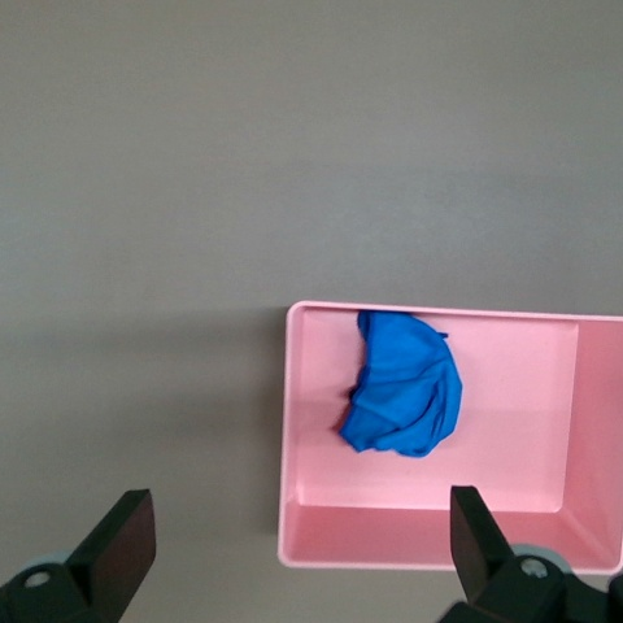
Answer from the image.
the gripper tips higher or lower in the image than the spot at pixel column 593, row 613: higher
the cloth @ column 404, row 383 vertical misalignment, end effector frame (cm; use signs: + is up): -5.1
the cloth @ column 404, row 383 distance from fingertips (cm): 35.5
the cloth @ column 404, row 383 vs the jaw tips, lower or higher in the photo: higher
